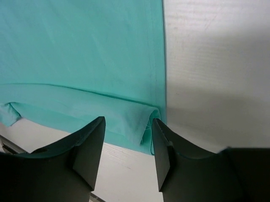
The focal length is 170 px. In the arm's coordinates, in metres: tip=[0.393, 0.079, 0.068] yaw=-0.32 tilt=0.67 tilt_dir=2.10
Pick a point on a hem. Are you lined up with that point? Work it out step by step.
Hem: pixel (162, 62)
Spot straight below the gripper: (154, 99)
Offset right in the image ≈ 0.007 m
Offset up in the image ≈ 0.043 m
Image right, in the arm's axes = (cos(yaw), sin(yaw)) = (cos(-0.32), sin(-0.32)) = (0.949, -0.315)
Image up, in the arm's axes = (-sin(yaw), cos(yaw)) = (0.315, 0.949)
Move = offset right × image right + offset up × image up = 0.007 × (0.949, -0.315) + 0.043 × (0.315, 0.949) = (0.020, 0.039) m
New position = tip + move = (0.393, 0.079) + (0.020, 0.039) = (0.413, 0.118) m
Distance to move = √(0.020² + 0.039²) = 0.044 m
Lined up (within 0.02 m)? 0.044 ≥ 0.02, so no
